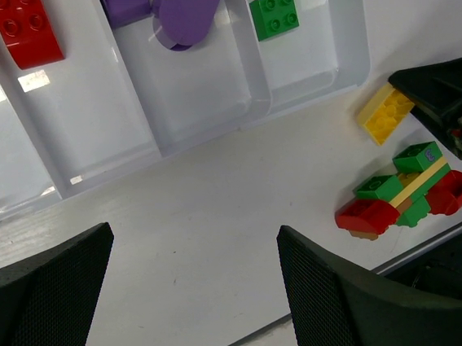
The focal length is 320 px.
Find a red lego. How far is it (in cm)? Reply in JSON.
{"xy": [24, 28], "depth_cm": 20.9}
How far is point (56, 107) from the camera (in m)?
0.245
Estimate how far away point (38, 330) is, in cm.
8.7
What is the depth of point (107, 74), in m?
0.250
